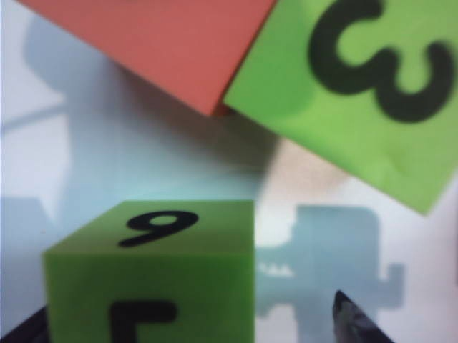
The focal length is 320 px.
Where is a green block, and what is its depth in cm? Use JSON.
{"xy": [147, 274], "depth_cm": 7.9}
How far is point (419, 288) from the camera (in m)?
0.128
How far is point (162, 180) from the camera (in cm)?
12.8
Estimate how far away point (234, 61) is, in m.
0.073
